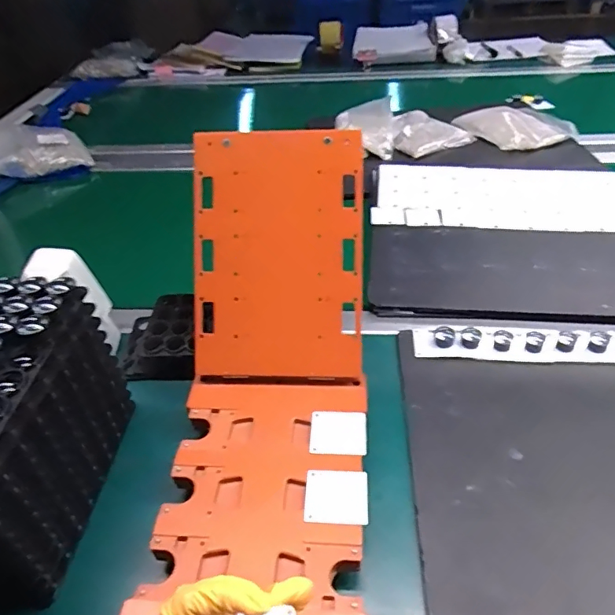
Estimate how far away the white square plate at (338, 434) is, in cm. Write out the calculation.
Opposite edges: (309, 434), (367, 434)
Real size ≈ 5.1 cm
Size in the image = 367 − 309 = 58 px
Focal length ≈ 500 px
Depth = focal length × real size ÷ size in the image = 500 × 5.1 ÷ 58 = 44.0 cm
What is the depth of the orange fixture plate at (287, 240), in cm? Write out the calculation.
Opposite edges: (273, 130), (275, 379)
Real size ≈ 23.8 cm
Size in the image = √((275 − 273)² + (379 − 130)²) = 249 px
Depth = focal length × real size ÷ size in the image = 500 × 23.8 ÷ 249 = 47.8 cm
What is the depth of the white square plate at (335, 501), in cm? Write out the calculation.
Opposite edges: (304, 498), (368, 498)
Real size ≈ 5.2 cm
Size in the image = 368 − 304 = 64 px
Depth = focal length × real size ÷ size in the image = 500 × 5.2 ÷ 64 = 40.6 cm
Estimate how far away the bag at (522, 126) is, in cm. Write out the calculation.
Opposite edges: (452, 124), (573, 124)
Real size ≈ 23.3 cm
Size in the image = 573 − 452 = 121 px
Depth = focal length × real size ÷ size in the image = 500 × 23.3 ÷ 121 = 96.3 cm
